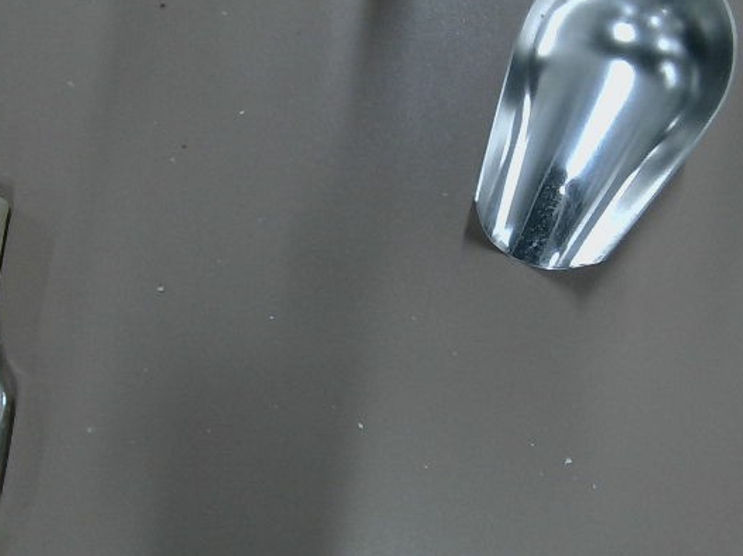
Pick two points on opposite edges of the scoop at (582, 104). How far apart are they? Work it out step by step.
Real size: about 9.3 cm
Edges: (505, 78), (696, 142)
Size in pixels = sqrt((696 - 505)^2 + (142 - 78)^2) = 201 px
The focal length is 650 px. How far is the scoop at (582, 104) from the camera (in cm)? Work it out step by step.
Depth = focal length * real size / size in pixels = 650 * 9.3 / 201 = 30.1 cm
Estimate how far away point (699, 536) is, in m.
0.32
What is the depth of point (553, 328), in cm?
32.5
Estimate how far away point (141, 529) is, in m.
0.31
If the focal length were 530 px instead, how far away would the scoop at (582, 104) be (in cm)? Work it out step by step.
Depth = focal length * real size / size in pixels = 530 * 9.3 / 201 = 24.5 cm
